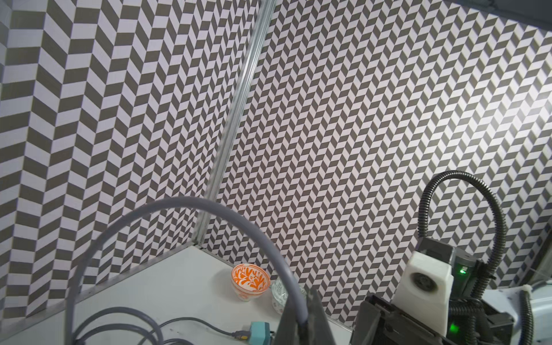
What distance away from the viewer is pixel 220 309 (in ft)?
1.641

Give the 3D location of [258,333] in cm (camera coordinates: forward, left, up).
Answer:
(44.8, 8.3, -32.1)

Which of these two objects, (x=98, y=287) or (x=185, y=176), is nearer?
(x=98, y=287)

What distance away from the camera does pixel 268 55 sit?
0.628 m

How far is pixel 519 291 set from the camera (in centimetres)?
26.9

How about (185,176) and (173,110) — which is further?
(185,176)

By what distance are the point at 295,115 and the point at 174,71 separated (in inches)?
13.34

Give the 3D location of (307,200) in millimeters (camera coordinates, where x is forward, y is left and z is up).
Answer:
(641, -48, -48)

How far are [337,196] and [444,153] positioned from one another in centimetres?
31.5

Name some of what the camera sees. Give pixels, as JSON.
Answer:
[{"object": "grey cable", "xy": [180, 201]}]

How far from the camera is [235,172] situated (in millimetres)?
688

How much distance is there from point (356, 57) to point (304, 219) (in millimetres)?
491

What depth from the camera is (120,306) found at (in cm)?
41.9

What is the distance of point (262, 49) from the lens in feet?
2.067

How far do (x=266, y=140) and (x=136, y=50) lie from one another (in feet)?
1.229

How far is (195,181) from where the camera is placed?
0.617 metres

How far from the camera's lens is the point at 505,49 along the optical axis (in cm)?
49.8

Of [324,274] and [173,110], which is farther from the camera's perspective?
[324,274]
